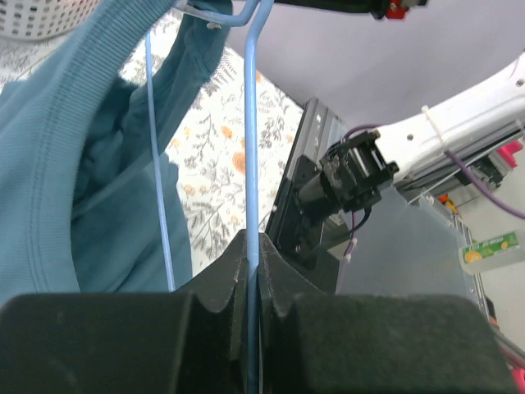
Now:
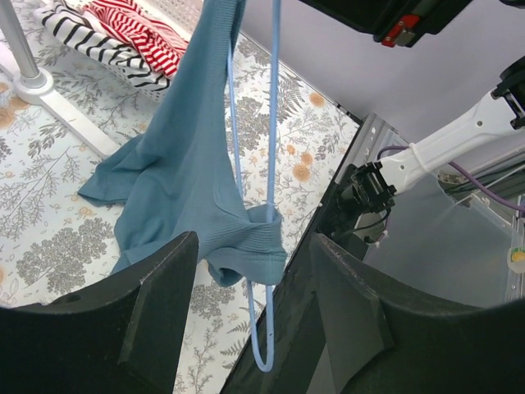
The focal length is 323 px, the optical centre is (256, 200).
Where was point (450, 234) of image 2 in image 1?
[411, 238]
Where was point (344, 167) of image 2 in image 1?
[295, 159]
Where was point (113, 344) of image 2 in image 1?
on the gripper
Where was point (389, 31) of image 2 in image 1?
moved
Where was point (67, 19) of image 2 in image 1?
out of view
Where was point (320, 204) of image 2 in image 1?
[274, 208]
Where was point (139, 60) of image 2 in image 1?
out of view
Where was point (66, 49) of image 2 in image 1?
out of view
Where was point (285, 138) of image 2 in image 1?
[217, 116]
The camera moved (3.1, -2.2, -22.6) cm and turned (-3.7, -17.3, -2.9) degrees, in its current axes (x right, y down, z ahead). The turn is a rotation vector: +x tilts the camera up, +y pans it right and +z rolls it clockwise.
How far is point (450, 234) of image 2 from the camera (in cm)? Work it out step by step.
In image 1: (411, 238)
Lens distortion: small
With the camera's turn undone = (411, 238) rotated by (3.7, 17.3, 2.9) degrees = (552, 235)
Disparity in x = 552 - 450 = 102 px
Pixels from centre = 552 - 256 = 296 px
Depth = (focal length * move right - pixels from centre * move ahead) / disparity = (323 * 3.1 - 296 * (-22.6)) / 102 = (1001.3 - (-6689.6)) / 102 = 7690.9 / 102 = 75.4 cm
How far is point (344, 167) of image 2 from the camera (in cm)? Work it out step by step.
In image 1: (295, 159)
Lens distortion: small
With the camera's turn undone = (295, 159) rotated by (3.7, 17.3, 2.9) degrees = (405, 138)
Disparity in x = 405 - 344 = 61 px
Pixels from centre = 405 - 256 = 149 px
Depth = (focal length * move right - pixels from centre * move ahead) / disparity = (323 * 3.1 - 149 * (-22.6)) / 61 = (1001.3 - (-3367.4)) / 61 = 4368.7 / 61 = 71.6 cm
